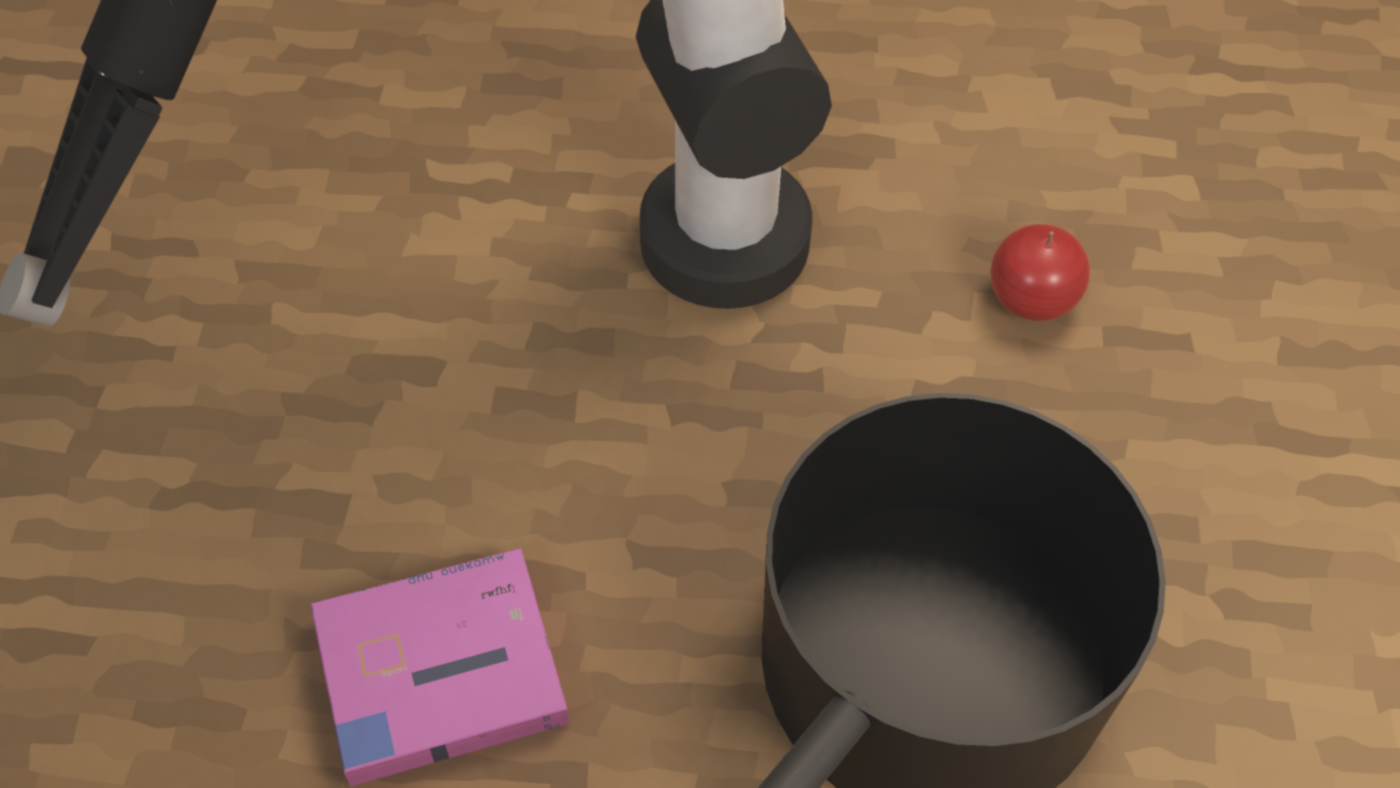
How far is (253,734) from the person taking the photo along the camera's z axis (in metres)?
0.872

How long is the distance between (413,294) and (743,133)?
0.260 m

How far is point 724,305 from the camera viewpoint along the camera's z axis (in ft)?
3.386

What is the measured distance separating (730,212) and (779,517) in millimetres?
236

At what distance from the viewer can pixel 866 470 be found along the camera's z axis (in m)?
0.906

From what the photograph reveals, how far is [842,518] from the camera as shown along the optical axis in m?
0.938

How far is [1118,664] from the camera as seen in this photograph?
33.91 inches

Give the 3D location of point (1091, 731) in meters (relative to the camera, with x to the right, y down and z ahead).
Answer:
(0.193, 0.166, 0.794)

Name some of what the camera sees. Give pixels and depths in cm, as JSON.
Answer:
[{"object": "cylinder", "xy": [24, 290], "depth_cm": 84.5}]

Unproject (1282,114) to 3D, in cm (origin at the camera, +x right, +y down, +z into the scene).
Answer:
(41.4, -19.9, 114.5)

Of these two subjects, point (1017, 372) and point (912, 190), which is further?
point (912, 190)

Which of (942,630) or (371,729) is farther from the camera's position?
(942,630)

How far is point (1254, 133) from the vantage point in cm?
113.4

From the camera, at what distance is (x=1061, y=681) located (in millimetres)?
892

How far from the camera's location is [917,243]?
107.3 cm

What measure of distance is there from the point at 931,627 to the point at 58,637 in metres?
0.490

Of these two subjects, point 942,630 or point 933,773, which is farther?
point 942,630

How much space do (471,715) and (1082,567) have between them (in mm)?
349
